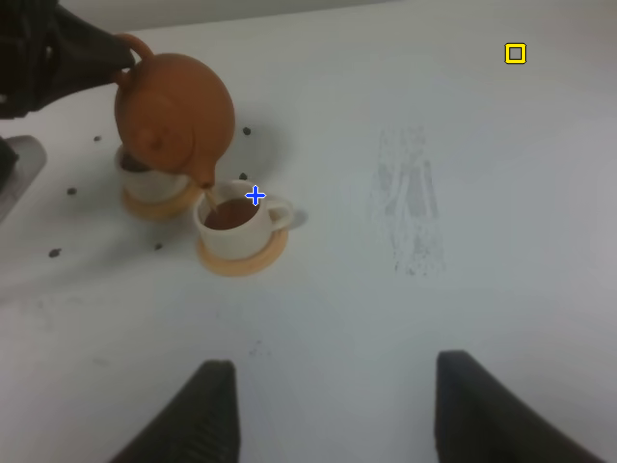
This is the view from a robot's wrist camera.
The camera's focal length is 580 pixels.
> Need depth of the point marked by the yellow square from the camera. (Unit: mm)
585 mm
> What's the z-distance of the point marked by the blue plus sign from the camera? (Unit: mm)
451 mm
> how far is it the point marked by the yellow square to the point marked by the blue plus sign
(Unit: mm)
319 mm
